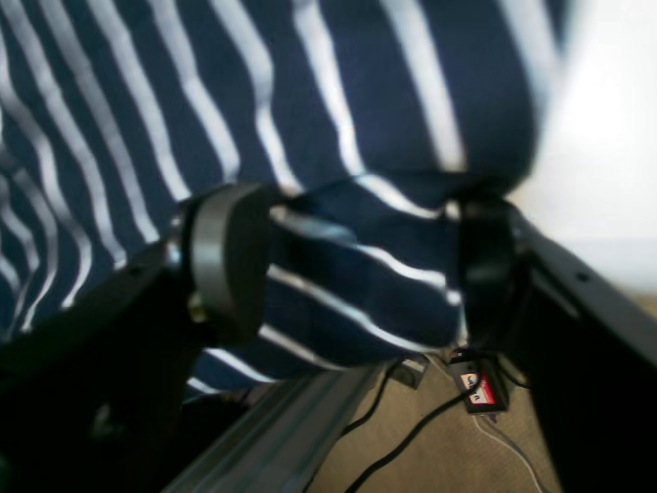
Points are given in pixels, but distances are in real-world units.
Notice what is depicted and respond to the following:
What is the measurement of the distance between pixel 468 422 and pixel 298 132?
1.010 meters

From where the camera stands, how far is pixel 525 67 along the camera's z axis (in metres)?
0.098

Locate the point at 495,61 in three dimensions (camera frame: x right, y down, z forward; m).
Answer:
(0.046, -0.051, 0.099)

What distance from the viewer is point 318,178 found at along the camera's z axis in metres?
0.127

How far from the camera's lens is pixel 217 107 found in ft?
0.476

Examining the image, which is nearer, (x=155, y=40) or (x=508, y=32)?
(x=508, y=32)

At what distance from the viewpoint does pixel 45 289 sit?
0.762 ft

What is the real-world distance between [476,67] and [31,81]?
211 mm

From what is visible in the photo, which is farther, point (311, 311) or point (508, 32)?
point (311, 311)

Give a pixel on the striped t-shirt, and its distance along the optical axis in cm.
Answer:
(363,274), 12.3 cm

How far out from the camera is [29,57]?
0.190m

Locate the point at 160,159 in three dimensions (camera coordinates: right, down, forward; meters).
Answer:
(-0.071, -0.037, 0.167)

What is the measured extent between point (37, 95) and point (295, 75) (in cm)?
15.1

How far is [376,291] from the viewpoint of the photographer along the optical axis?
12.3 centimetres

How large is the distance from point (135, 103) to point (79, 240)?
87 millimetres

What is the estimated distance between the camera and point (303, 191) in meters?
0.130

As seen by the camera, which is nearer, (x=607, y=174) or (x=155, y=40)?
(x=607, y=174)

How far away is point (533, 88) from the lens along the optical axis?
0.327 ft
